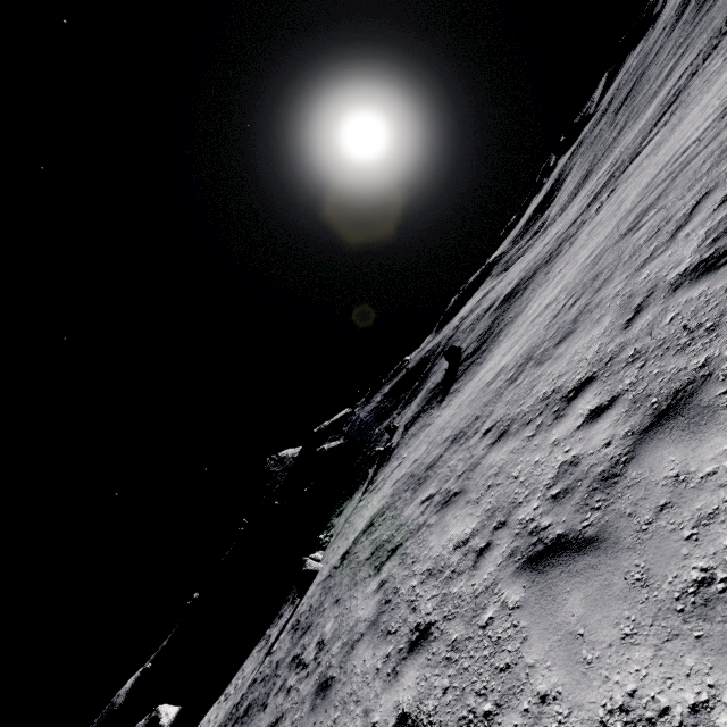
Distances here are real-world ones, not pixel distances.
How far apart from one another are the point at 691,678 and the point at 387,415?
4755cm

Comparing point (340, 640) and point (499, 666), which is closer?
point (499, 666)

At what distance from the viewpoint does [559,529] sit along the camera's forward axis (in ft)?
11.9

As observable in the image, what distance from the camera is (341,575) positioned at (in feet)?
42.2

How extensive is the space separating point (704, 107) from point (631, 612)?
17.5 meters

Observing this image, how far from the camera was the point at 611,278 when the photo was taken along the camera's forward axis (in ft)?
25.7

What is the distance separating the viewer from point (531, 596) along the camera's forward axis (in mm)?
3348

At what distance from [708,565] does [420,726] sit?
3053mm

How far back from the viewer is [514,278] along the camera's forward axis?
31750 millimetres

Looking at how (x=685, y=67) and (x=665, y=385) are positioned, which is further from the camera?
(x=685, y=67)

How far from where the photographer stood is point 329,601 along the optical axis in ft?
37.9

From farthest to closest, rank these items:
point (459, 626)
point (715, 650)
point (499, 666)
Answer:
1. point (459, 626)
2. point (499, 666)
3. point (715, 650)

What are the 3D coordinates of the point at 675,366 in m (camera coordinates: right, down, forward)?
(3.22, 0.03, 3.75)

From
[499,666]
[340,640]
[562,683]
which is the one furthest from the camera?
[340,640]

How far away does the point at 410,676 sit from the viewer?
4.27 meters

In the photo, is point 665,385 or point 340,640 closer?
point 665,385

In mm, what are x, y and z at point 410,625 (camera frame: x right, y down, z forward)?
(670, 3723, 5168)

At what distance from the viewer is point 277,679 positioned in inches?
427

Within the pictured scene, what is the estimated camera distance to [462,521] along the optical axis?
19.8 ft

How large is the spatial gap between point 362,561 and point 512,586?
8.34m

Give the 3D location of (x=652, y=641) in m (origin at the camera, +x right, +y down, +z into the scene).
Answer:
(1.72, 1.65, 2.16)

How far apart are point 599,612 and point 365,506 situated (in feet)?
63.5

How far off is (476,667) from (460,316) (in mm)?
50422
